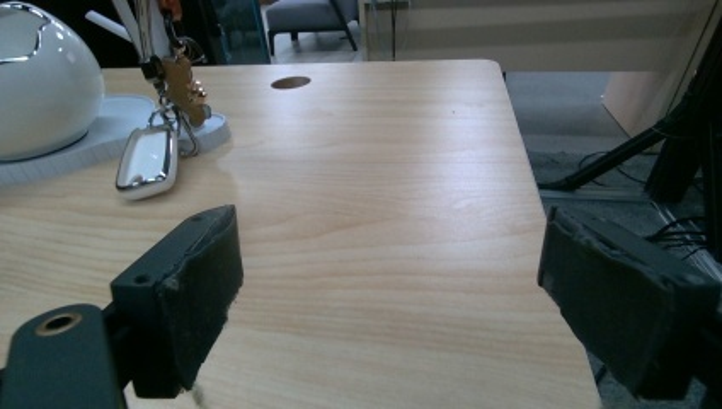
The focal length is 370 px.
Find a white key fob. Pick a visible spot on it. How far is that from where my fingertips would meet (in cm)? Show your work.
Where the fingertips would meet: pixel (389, 225), depth ≈ 11.2 cm
White key fob: pixel (148, 161), depth ≈ 26.4 cm
Ahead = object depth − fingertip depth = 26.4 − 11.2 = 15.2 cm
Right of the fingertips ≈ -16.0 cm
Down from the fingertips ≈ -3.7 cm
Total distance = √(ahead² + right² + down²) = √(15.2² + (-16.0)² + (-3.7)²) = 22.4 cm
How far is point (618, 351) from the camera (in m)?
0.070
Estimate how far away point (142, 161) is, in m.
0.265
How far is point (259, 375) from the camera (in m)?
0.148
